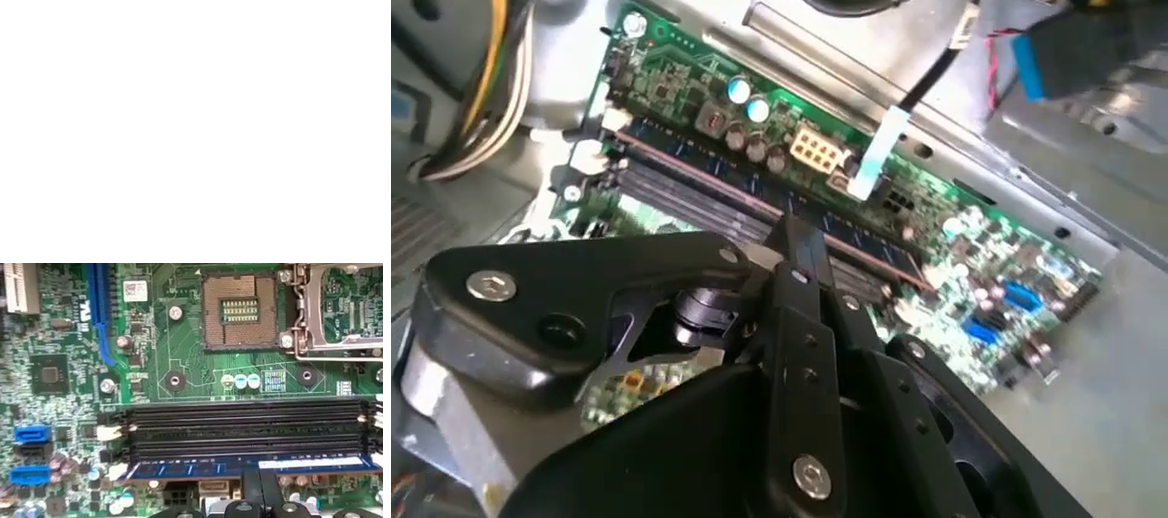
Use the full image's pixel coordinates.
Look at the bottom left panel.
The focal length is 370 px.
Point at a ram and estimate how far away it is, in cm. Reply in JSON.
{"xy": [214, 469], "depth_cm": 19.7}
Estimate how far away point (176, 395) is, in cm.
21.2
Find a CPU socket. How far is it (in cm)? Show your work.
Location: (240, 311)
Edge pixels: (238, 275), (241, 349)
Apparent span = √((241 − 238)² + (349 − 275)²) = 74 px
Actual span ≈ 4.1 cm
Depth = focal length × actual span / apparent span = 370 × 4.1 / 74 = 20.5 cm
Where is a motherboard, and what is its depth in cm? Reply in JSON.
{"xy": [186, 352], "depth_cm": 20.9}
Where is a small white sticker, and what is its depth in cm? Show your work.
Location: (135, 291)
Edge pixels: (123, 292), (147, 290)
Apparent span = √((147 − 123)² + (292 − 290)²) = 24 px
Actual span ≈ 1.3 cm
Depth = focal length × actual span / apparent span = 370 × 1.3 / 24 = 20.0 cm
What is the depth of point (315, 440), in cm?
20.8
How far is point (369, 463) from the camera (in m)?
0.19
